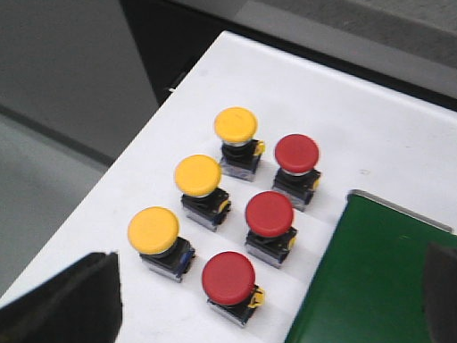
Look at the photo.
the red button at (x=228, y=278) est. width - 4 cm
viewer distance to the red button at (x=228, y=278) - 30 cm
